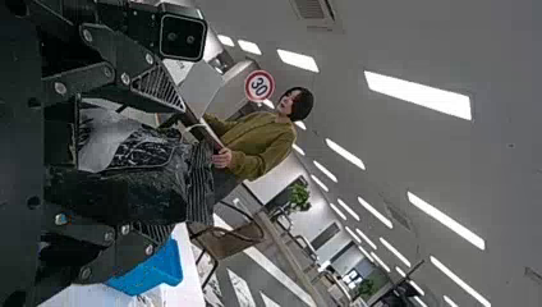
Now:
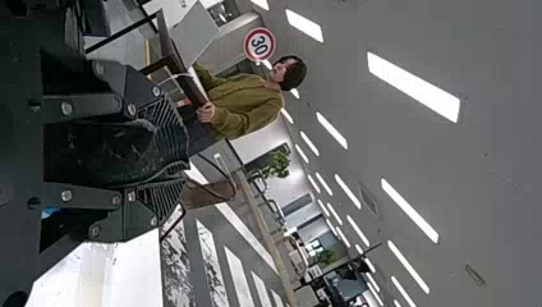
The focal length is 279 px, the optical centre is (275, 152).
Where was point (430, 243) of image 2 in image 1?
[476, 251]
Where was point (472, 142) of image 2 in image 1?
[492, 136]
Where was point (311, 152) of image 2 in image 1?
[328, 180]
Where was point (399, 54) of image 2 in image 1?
[395, 67]
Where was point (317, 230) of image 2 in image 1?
[352, 260]
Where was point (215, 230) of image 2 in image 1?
[247, 276]
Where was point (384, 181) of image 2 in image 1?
[410, 194]
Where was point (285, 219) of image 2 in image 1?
[316, 253]
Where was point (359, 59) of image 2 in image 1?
[357, 79]
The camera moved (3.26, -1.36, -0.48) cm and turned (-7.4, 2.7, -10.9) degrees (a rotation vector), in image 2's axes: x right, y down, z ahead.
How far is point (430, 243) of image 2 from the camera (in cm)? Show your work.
Match in image 1: (476, 251)
Lens distortion: small
With the camera's turn undone = (476, 251) rotated by (7.4, -2.7, 10.9) degrees = (432, 242)
Disparity in x = 432 - 430 = 2 px, too small to triangulate
Estimated depth: about 433.3 cm
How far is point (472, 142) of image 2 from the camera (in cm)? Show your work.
Match in image 1: (492, 136)
Lens distortion: small
With the camera's turn undone = (492, 136) rotated by (7.4, -2.7, 10.9) degrees = (475, 140)
Disparity in x = 475 - 472 = 3 px, too small to triangulate
Estimated depth: about 245.0 cm
